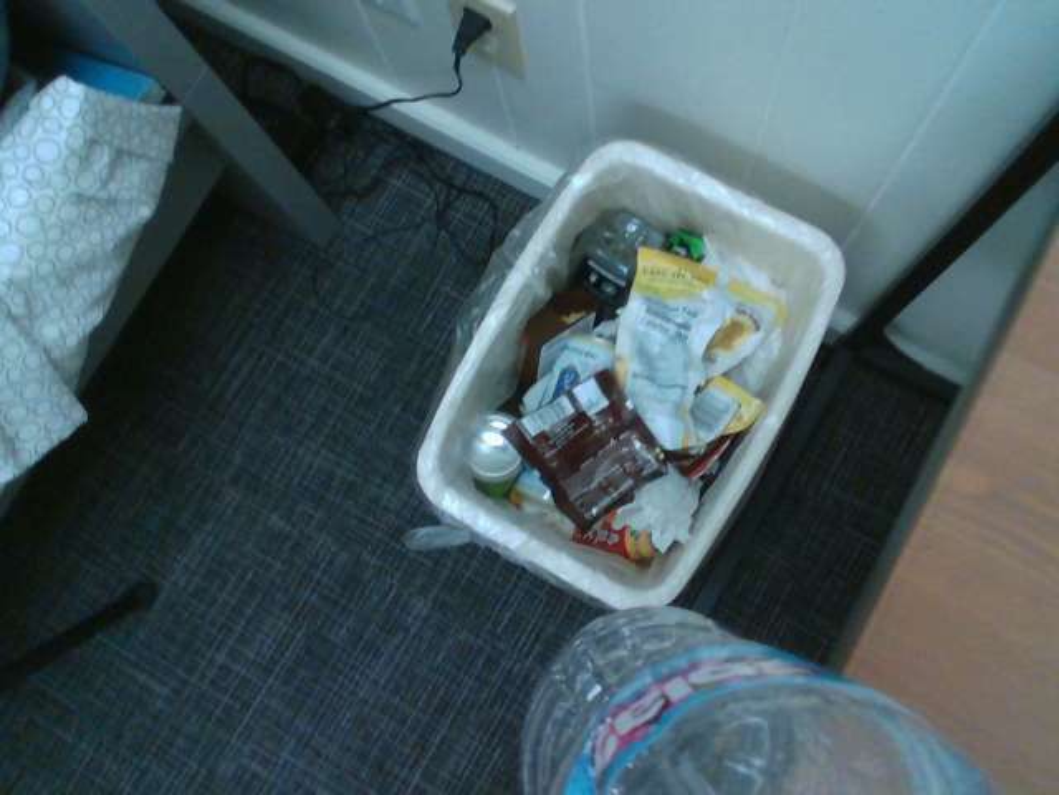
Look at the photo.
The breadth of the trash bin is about 22.5 cm.
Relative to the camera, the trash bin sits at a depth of 76.0 cm.
